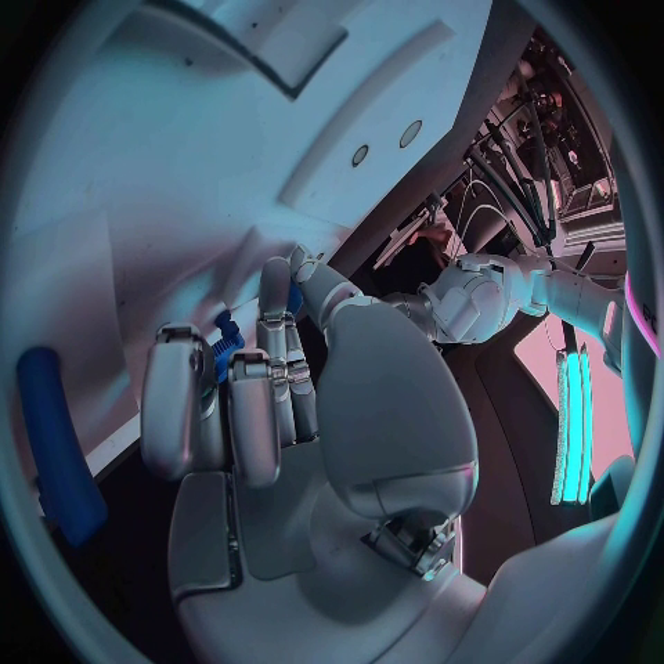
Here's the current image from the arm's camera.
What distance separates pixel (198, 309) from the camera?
9.7 cm

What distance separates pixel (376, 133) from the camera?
7.6 cm

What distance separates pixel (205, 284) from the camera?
8.8 cm

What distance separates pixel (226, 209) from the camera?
6.4 cm

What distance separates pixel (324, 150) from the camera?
6.9 cm

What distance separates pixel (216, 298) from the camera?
10.6 cm

